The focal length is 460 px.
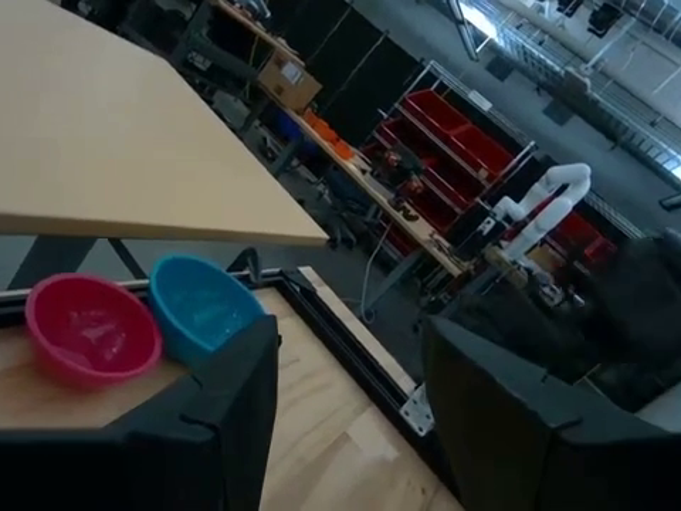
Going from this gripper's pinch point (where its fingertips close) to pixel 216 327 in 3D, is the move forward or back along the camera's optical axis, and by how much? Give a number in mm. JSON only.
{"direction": "forward", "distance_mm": 433}

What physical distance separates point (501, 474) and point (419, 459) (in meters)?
0.664

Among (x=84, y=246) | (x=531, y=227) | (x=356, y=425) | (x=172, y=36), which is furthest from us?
(x=172, y=36)

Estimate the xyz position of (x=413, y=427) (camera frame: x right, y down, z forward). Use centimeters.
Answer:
(10.8, 25.8, 69.1)

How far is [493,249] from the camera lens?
2.528 metres

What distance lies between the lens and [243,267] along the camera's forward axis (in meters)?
0.724

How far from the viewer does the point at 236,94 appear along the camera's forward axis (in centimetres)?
354.8

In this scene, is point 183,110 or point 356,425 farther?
point 183,110

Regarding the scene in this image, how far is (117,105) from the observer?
79.5 cm

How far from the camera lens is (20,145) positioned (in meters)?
0.517

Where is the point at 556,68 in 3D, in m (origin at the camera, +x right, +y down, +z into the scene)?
(1.800, -1.557, 3.921)

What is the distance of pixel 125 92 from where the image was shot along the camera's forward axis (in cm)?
86.9

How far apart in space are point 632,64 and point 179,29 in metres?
3.221

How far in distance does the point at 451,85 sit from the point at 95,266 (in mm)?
3131

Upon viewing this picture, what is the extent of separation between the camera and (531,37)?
3.912 m

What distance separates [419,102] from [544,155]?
1041mm

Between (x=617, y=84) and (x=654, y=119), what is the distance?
0.460 metres

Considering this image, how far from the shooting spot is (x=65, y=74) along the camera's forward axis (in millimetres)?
750

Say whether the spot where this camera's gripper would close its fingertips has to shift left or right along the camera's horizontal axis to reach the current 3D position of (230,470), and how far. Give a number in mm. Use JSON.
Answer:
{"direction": "left", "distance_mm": 20}

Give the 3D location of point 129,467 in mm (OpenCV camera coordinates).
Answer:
(-16, 16, 34)

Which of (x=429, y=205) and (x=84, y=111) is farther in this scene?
(x=429, y=205)

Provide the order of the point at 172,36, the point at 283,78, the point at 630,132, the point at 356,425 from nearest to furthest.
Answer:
the point at 356,425
the point at 283,78
the point at 172,36
the point at 630,132

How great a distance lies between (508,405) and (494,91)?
4742 millimetres

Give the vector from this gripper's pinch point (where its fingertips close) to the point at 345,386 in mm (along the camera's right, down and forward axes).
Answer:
(3, 177, 578)

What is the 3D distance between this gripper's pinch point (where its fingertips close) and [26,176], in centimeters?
52.4

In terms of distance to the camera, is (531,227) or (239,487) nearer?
(239,487)

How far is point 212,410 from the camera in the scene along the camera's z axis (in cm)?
6.1
